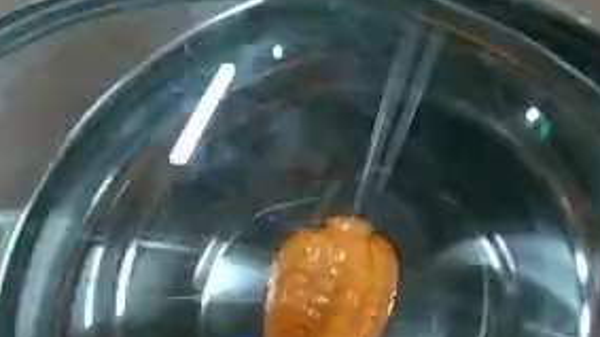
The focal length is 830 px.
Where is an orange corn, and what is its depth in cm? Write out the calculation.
Position in the image: (336, 270)
Edge pixels: (270, 284), (385, 327)
Size in pixels = sqrt((385 - 270)^2 + (327 - 284)^2) = 123 px
Physical size ≈ 4.3 cm
Depth = focal length * physical size / size in pixels = 830 * 4.3 / 123 = 29.0 cm
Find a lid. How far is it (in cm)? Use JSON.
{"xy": [181, 174], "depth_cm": 25.1}
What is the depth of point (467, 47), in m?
0.206
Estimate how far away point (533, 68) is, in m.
0.199
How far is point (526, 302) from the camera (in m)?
0.269
